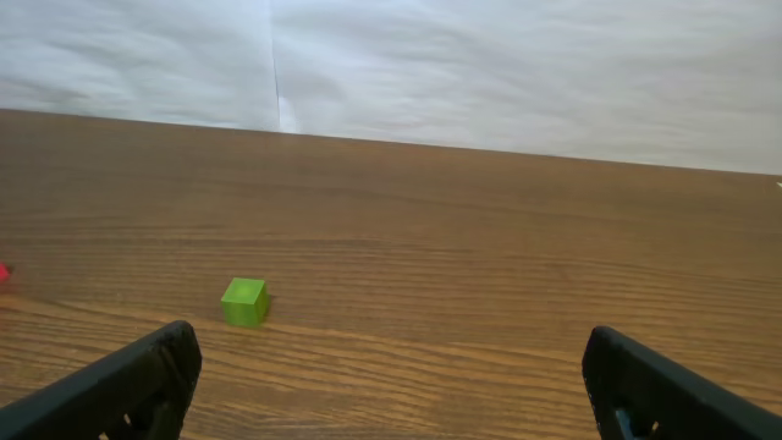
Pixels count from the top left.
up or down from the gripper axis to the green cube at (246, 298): down
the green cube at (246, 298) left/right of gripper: left
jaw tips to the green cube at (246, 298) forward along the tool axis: 6.7 in
